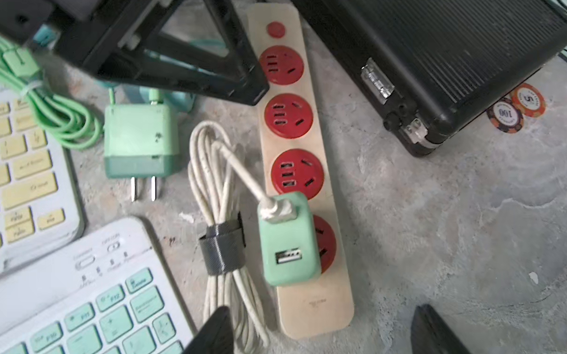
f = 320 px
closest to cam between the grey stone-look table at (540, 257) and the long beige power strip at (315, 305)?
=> long beige power strip
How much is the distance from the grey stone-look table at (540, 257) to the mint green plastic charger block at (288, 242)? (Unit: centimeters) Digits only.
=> 24.1
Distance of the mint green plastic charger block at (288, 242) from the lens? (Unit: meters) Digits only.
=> 0.157
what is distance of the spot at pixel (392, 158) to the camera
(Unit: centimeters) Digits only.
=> 27.1
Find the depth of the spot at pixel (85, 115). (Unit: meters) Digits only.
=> 0.243
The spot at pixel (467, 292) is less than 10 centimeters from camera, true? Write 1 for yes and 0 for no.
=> 0
